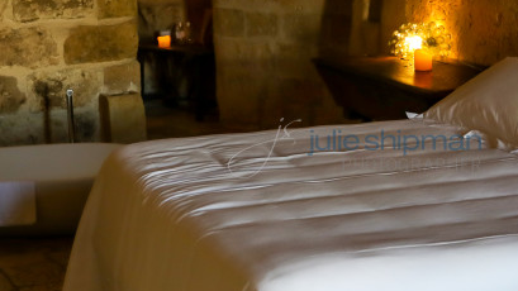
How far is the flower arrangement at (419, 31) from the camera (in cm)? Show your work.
Edge pixels: (389, 43), (449, 37)
Real size ≈ 29.5 cm
Apparent size = sqrt((449 - 389)^2 + (43 - 37)^2) = 60 px
Focal length ≈ 980 px
Distance = focal length * real size / apparent size = 980 * 29.5 / 60 = 481.8 cm
